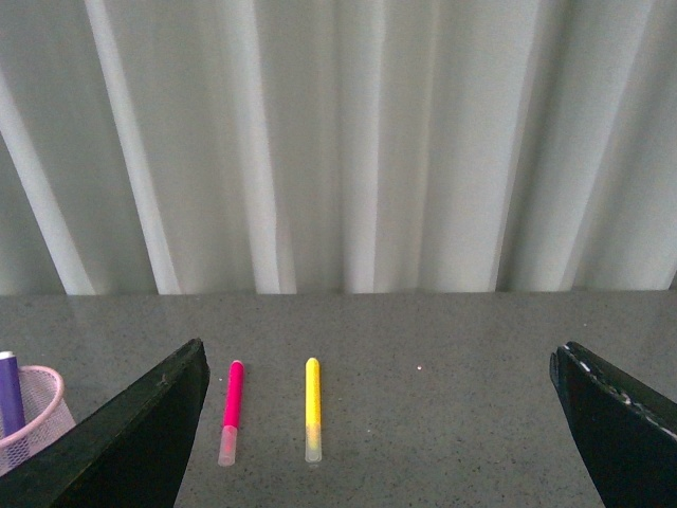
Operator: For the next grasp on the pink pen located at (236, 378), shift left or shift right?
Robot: Left.
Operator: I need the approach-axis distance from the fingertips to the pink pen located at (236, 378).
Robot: 10.6 inches.
